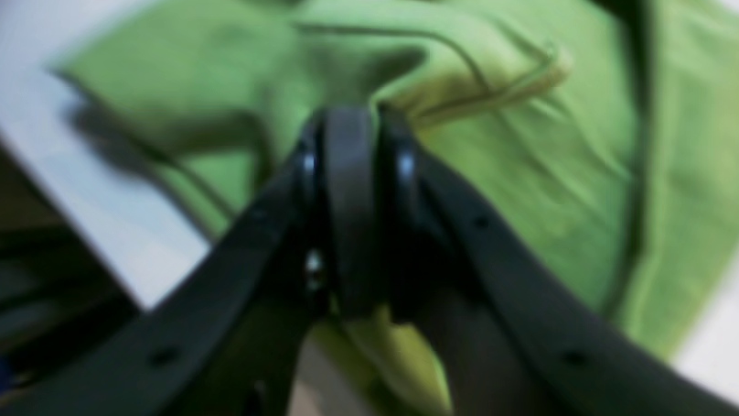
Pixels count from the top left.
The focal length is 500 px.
Of the two, the spot at 101,209 and the spot at 319,147, the one nearest the camera is the spot at 319,147.
Comparing the spot at 474,220 and the spot at 5,191, the more distant object is the spot at 5,191.
Along the camera's viewing axis, the spot at 55,253 is 32.8 cm out.
